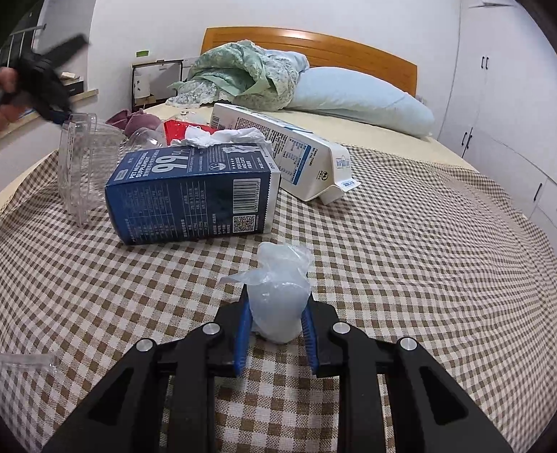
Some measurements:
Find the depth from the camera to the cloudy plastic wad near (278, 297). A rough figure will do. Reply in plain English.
Around 10 centimeters.
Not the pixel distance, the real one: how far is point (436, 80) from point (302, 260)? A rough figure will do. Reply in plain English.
Roughly 229 centimeters in a straight line.
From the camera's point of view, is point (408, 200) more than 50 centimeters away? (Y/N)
N
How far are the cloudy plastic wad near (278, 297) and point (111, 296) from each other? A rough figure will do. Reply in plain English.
About 12 centimeters.
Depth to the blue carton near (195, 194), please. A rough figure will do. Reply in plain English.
Close to 15 centimeters.
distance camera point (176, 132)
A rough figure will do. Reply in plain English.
I'd estimate 22 centimeters.
